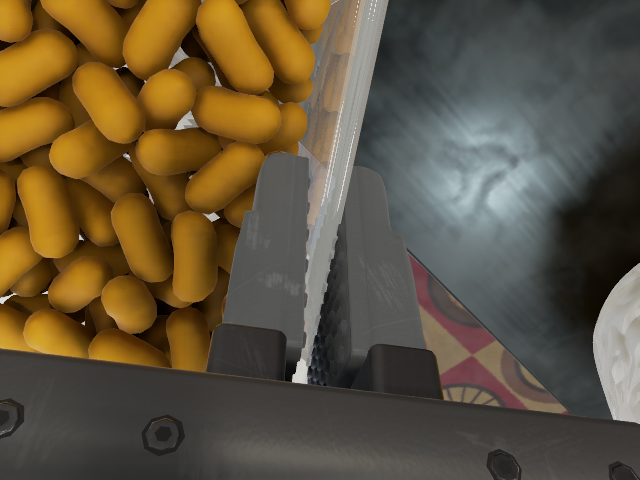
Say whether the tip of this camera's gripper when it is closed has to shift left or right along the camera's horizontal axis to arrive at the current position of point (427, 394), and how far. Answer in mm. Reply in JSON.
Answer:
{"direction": "right", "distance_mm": 19}

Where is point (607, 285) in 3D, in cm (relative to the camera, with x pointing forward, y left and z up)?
(32.5, -18.5, -2.9)

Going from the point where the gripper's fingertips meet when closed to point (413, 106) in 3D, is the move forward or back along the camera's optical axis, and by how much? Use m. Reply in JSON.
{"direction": "forward", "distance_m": 0.147}

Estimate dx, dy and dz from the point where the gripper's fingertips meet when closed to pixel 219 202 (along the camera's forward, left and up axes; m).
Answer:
(0.003, 0.024, 0.004)

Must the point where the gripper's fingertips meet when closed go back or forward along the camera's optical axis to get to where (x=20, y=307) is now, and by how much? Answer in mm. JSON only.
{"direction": "forward", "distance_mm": 23}

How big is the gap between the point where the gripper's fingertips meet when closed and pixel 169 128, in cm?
4.4

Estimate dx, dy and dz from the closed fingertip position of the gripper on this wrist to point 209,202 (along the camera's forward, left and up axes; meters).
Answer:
(0.002, 0.026, 0.004)

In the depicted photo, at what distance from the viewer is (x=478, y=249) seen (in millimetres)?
319

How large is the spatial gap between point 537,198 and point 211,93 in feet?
0.77

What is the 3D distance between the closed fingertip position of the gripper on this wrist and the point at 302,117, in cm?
2.7

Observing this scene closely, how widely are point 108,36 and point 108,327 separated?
8.2 cm

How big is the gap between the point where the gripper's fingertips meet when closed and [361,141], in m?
0.17

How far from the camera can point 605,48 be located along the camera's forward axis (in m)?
0.26

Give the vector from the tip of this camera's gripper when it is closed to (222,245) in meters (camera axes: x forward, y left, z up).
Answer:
(0.010, 0.025, -0.007)

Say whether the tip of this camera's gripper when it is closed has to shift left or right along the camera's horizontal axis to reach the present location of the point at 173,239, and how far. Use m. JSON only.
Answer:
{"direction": "left", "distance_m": 0.036}

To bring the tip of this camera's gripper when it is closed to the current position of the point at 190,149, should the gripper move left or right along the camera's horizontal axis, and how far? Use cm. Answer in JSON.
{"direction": "left", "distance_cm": 3.1}

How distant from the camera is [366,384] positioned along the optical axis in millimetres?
80

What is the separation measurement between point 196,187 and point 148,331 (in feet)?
0.16

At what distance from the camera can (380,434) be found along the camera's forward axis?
0.07 m

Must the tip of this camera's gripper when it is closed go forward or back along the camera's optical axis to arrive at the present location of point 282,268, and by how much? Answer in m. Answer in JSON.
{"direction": "back", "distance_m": 0.041}
